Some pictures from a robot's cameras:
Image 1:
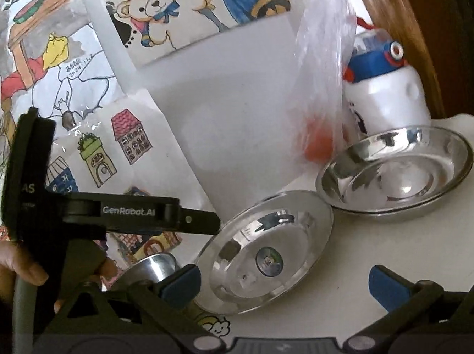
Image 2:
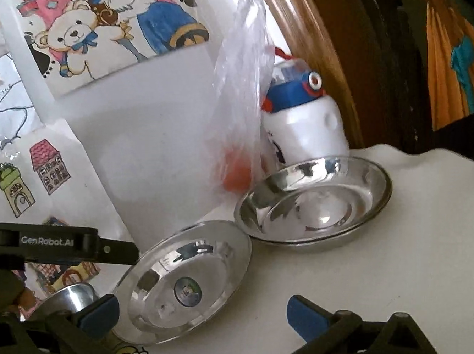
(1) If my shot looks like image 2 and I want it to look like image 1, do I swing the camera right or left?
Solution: Left.
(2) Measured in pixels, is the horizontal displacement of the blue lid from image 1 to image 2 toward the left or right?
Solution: Left.
